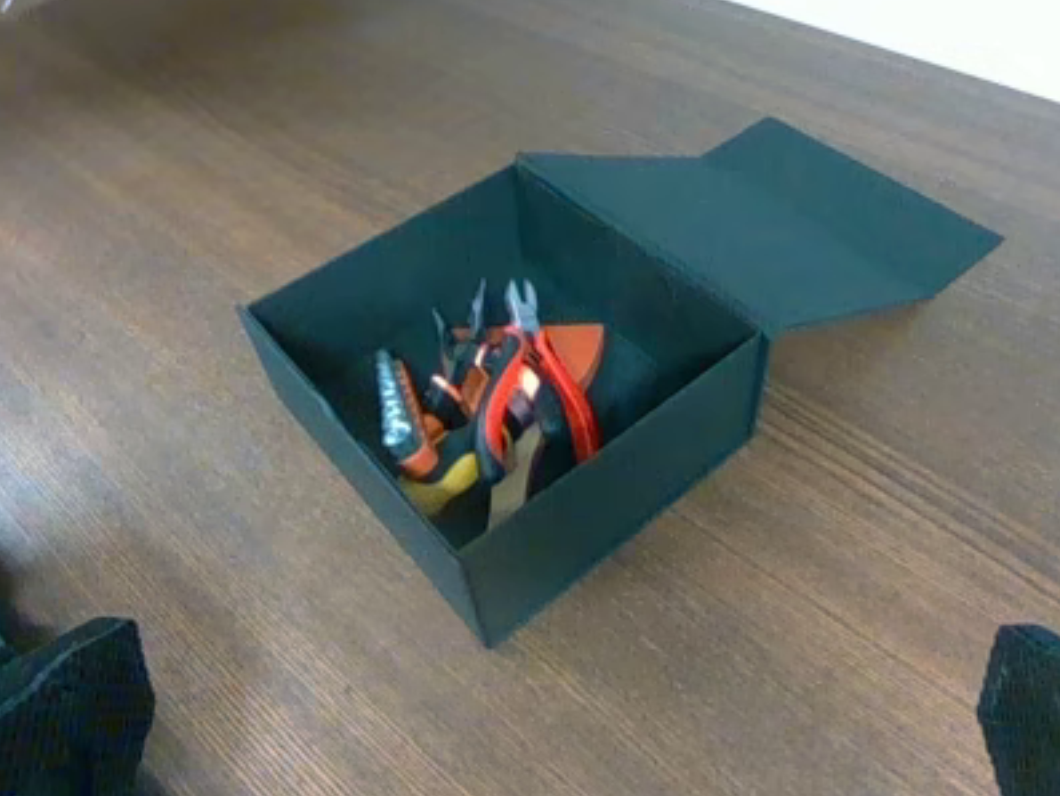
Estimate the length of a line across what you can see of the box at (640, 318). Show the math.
Actual span: about 21.4 cm
Endpoints: (515, 161), (741, 445)
Apparent span = sqrt((741 - 515)^2 + (445 - 161)^2) = 363 px
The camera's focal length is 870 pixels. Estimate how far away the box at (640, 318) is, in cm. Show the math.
Depth = focal length * actual span / apparent span = 870 * 21.4 / 363 = 51.3 cm
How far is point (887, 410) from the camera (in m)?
0.48
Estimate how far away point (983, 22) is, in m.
0.68
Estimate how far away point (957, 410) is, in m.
0.48
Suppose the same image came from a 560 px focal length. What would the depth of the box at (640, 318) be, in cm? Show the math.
Depth = focal length * actual span / apparent span = 560 * 21.4 / 363 = 33.0 cm
